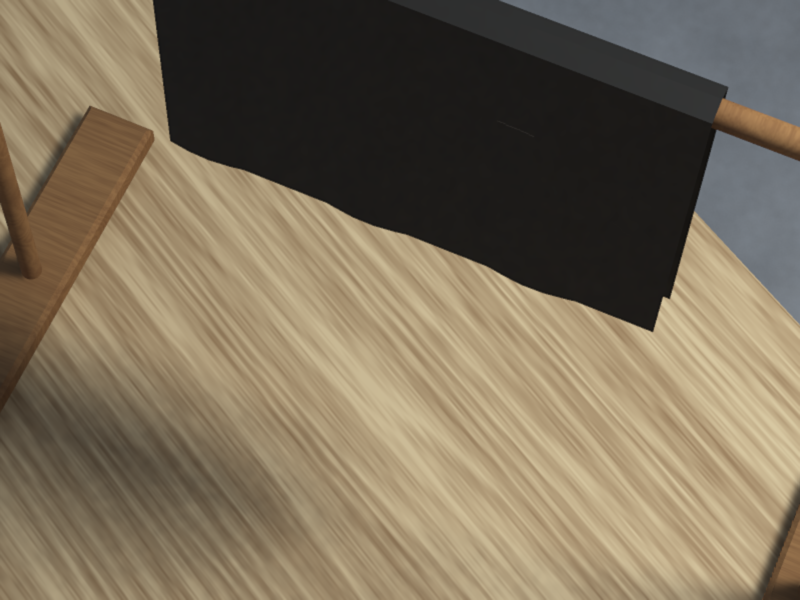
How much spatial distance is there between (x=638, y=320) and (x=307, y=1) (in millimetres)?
155

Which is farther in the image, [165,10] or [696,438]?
[696,438]

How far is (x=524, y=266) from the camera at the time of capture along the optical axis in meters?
0.702

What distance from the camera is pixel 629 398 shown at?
0.907 metres

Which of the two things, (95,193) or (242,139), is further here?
(95,193)

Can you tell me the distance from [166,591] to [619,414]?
19.4 cm

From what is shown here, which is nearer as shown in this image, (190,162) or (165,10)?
(165,10)

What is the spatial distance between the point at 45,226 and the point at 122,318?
5.0cm

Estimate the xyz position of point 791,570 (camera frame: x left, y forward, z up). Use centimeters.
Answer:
(-15.1, 86.3, -10.4)

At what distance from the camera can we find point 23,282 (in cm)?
91.2

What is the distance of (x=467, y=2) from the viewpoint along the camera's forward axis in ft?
1.992

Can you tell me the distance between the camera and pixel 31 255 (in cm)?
89.5

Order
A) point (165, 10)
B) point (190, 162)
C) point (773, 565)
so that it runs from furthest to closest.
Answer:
point (190, 162), point (773, 565), point (165, 10)

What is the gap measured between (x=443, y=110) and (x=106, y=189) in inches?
12.37

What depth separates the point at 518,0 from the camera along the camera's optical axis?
1923 millimetres

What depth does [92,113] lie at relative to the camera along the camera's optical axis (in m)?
0.947

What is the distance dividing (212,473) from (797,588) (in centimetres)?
23.2

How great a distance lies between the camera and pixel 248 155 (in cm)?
72.0

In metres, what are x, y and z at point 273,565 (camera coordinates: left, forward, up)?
(0.049, 0.873, -0.103)

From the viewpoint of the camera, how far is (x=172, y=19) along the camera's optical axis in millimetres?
667

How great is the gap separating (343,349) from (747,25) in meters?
1.082

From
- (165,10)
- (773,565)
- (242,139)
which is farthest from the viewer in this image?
(773,565)

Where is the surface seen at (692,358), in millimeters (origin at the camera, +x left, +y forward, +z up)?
(-119, 915, -24)
